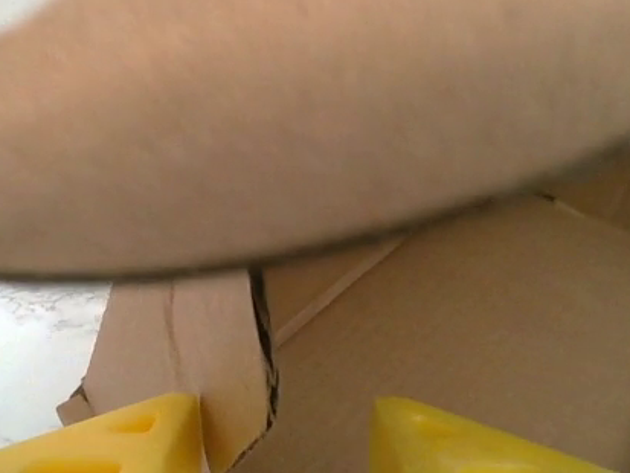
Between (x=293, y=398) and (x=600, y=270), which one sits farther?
(x=600, y=270)

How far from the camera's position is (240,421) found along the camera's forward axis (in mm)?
90

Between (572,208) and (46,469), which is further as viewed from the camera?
(572,208)

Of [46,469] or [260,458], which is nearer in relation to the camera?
[46,469]

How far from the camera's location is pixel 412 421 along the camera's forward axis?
81mm

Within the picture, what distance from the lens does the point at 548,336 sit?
0.27m

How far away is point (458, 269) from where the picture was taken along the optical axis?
0.30m

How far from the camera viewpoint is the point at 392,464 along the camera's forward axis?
0.08 m

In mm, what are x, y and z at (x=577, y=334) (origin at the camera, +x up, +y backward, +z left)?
(-43, -265, -114)

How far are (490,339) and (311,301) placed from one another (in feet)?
0.26

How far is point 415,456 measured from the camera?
73 mm

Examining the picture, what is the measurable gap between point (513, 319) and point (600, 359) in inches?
1.48

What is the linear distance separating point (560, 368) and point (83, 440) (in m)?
0.22

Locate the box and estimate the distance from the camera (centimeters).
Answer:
(528, 366), 25.1 centimeters

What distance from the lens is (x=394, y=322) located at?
269 mm

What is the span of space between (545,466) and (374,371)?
0.18 metres

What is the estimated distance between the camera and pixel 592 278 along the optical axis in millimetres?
293

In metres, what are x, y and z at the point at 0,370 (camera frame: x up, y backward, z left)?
(-0.057, -0.245, 0.134)
